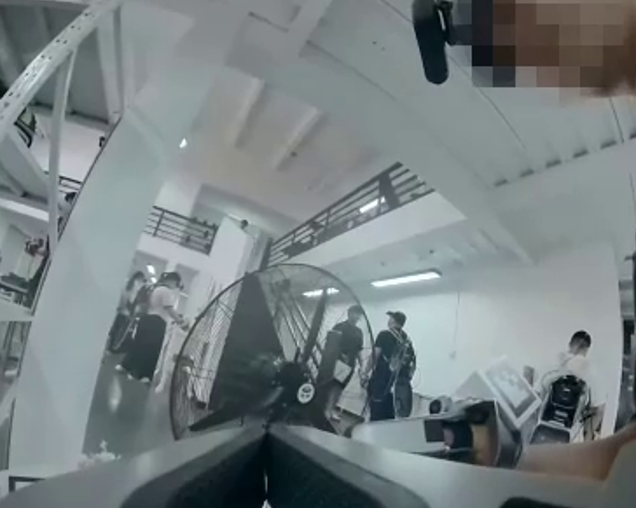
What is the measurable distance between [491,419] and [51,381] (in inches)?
41.14

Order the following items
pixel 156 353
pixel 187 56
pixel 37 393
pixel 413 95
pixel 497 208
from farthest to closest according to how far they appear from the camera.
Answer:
1. pixel 156 353
2. pixel 497 208
3. pixel 413 95
4. pixel 187 56
5. pixel 37 393

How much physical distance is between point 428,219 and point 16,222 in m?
6.75

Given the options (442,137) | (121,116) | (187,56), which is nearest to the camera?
(121,116)

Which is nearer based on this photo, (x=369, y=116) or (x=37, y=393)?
(x=37, y=393)

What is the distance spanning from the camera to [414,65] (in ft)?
4.97

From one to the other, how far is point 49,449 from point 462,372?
3.59 meters

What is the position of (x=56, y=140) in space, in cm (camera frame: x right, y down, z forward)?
(-68.8, -35.1, 49.4)

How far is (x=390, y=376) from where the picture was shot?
2.38 meters

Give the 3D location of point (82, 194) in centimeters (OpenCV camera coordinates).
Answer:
(-77.8, -23.5, 68.1)

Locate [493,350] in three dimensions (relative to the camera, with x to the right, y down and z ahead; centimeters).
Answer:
(200.7, 99.5, 268.5)

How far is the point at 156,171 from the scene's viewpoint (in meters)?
0.85

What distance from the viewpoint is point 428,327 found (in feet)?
11.30

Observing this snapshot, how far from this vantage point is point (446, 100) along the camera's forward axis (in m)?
1.68

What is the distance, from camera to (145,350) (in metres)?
2.61

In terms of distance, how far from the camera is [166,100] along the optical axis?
93.0 centimetres

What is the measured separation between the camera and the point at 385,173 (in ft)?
12.92

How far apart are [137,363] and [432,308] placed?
12.843 ft

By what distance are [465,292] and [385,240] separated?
4.064ft

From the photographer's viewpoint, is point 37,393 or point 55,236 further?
point 55,236

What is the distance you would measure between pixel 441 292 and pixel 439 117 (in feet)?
7.87

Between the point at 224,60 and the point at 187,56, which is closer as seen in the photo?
the point at 187,56

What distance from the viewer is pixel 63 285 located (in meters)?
0.59
